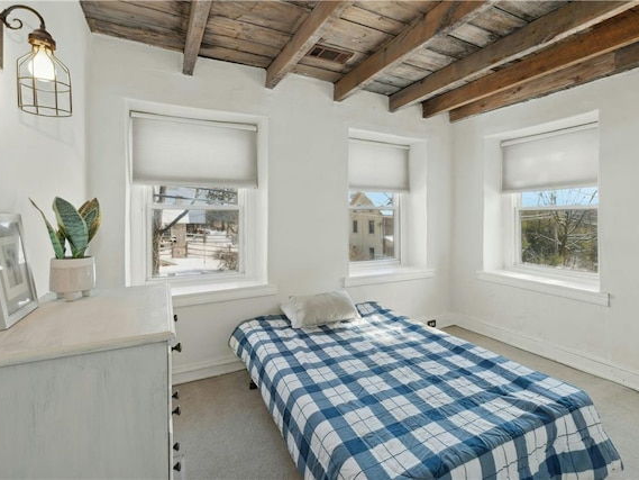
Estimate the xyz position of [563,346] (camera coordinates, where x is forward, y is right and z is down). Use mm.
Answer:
(2808, 2074, 908)

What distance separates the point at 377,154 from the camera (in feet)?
11.6

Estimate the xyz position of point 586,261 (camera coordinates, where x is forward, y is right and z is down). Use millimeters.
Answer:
(2880, 2335, 187)

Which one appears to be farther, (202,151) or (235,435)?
(202,151)

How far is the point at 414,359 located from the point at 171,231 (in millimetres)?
2098

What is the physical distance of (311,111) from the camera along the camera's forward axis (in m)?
2.96

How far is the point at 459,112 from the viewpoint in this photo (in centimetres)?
353

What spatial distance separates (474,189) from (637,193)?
1.33 meters

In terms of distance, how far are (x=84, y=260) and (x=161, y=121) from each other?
64.2 inches

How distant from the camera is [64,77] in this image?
1.70 m

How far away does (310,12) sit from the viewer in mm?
2040

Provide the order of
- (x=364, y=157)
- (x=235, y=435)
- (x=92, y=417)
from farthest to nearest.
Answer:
(x=364, y=157), (x=235, y=435), (x=92, y=417)

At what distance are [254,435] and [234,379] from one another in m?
0.71

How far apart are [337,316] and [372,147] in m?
1.85

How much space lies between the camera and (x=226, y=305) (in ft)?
8.75

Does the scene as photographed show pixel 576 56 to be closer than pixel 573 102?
Yes

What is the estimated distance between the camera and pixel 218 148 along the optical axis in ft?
8.95

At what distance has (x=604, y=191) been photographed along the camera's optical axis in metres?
2.52

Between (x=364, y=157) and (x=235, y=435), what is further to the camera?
(x=364, y=157)

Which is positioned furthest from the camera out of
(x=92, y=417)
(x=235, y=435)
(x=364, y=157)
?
(x=364, y=157)

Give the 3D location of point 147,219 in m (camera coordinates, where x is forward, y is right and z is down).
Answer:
(2.67, -1.36, -0.16)

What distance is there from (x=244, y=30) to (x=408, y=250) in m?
2.66

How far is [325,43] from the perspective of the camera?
238 cm
